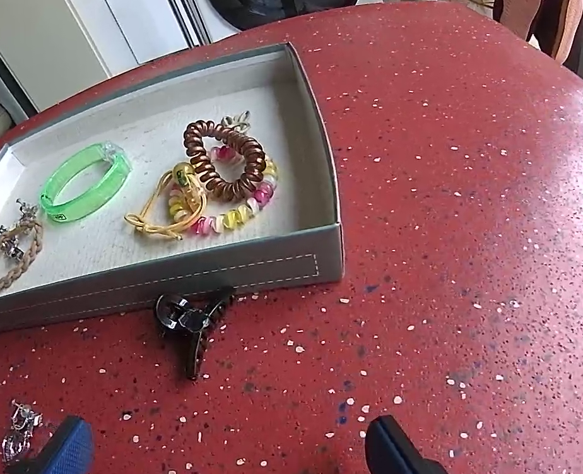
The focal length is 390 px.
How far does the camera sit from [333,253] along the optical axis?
0.156 meters

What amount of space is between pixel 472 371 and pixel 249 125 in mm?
202

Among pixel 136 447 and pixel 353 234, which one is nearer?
pixel 136 447

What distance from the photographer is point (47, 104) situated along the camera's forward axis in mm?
939

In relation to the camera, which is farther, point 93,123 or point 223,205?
point 93,123

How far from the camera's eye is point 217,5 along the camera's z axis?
1.075 meters

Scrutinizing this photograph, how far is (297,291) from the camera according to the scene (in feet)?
0.568

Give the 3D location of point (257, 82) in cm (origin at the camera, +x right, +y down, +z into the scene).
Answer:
(-2.3, -12.9, 30.5)

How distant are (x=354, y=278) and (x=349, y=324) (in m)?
0.024

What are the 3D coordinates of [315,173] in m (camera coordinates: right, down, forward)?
(0.014, -0.035, 0.216)

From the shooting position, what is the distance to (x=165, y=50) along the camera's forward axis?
1.203 m

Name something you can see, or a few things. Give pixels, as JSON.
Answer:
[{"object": "brown spiral hair tie", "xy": [225, 159]}, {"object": "yellow cord bracelet", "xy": [162, 219]}, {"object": "pastel beaded band", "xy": [244, 209]}]

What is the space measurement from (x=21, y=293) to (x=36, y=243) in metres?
0.078

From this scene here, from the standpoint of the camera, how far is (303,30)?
1.304 ft

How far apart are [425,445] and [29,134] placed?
39.6 cm

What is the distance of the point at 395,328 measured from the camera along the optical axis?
154 millimetres

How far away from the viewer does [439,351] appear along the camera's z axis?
0.472ft

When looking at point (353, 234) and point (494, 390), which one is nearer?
point (494, 390)
